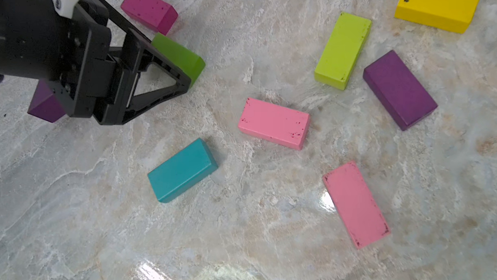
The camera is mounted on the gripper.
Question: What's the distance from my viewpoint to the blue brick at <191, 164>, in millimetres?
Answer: 252 millimetres

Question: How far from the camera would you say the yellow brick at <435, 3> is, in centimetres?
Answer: 23.5 centimetres

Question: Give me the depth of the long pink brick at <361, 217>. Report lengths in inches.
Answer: 8.4 inches

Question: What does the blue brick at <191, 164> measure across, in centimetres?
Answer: 3.2 centimetres

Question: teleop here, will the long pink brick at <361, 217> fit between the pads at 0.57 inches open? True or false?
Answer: false

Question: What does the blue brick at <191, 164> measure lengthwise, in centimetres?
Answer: 6.2 centimetres

